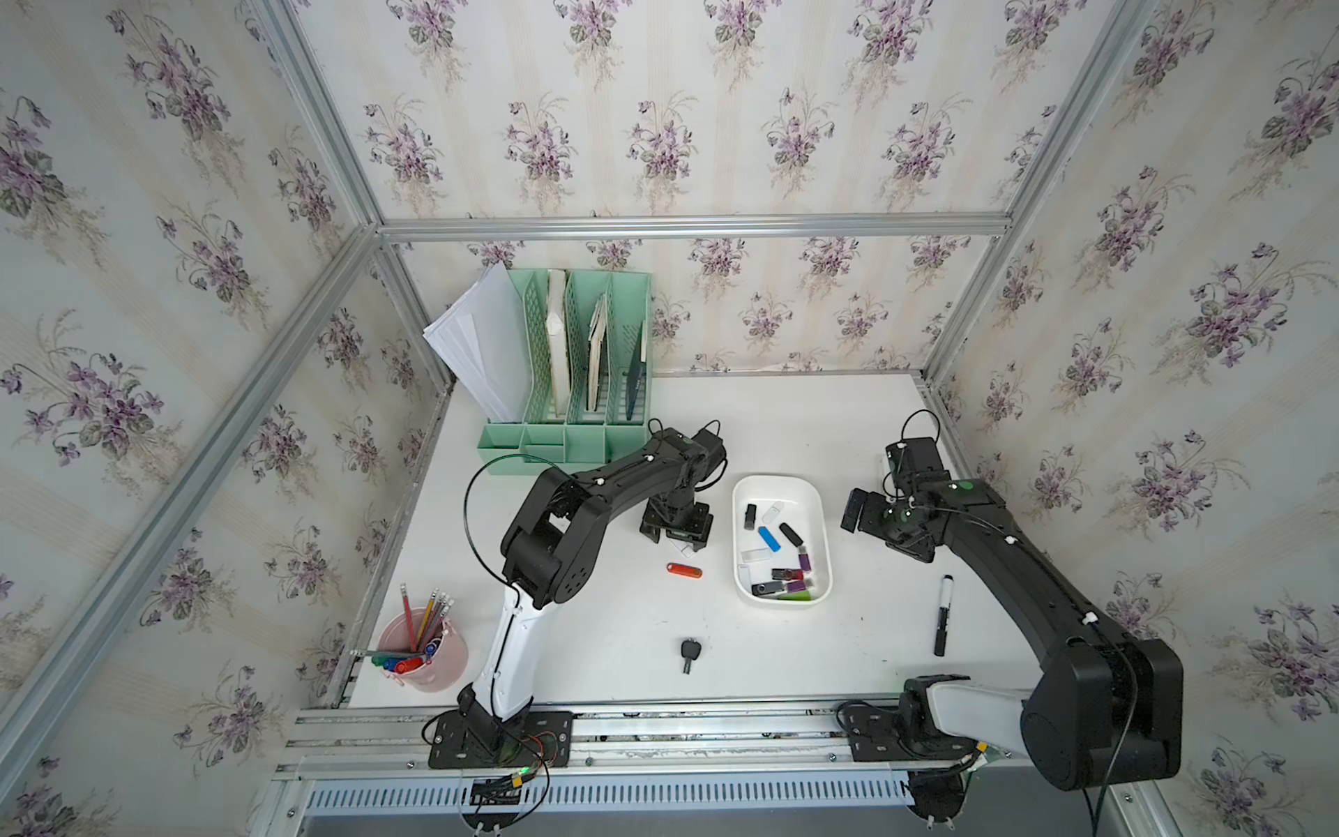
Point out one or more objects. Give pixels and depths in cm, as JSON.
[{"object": "black car key", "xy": [690, 649], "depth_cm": 79.8}, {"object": "white book in organizer", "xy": [556, 323], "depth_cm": 94.1}, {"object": "beige notebook in organizer", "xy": [596, 364], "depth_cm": 104.4}, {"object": "white paper stack", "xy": [482, 336], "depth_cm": 96.5}, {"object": "pink pen cup", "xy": [397, 643], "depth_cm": 77.1}]
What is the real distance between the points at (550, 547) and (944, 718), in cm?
52.1
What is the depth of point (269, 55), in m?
0.724
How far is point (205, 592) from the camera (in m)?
0.631
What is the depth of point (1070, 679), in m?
0.406
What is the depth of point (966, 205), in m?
0.967
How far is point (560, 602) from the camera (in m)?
0.563
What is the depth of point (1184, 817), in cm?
67.9
